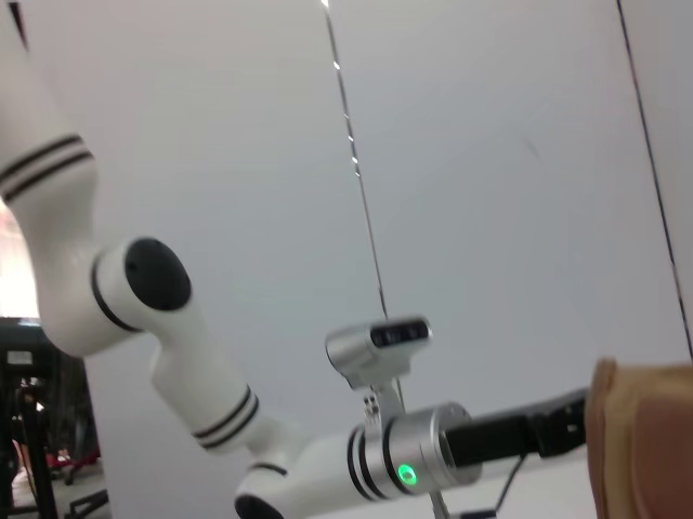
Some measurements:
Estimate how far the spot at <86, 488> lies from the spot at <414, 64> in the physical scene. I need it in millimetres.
2668 millimetres

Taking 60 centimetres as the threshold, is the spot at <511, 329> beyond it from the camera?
yes

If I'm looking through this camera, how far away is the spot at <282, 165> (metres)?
0.856 metres

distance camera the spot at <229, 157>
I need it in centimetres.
85.2 centimetres

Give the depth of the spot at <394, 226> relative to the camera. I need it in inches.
34.0 inches

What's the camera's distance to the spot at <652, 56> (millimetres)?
882 millimetres

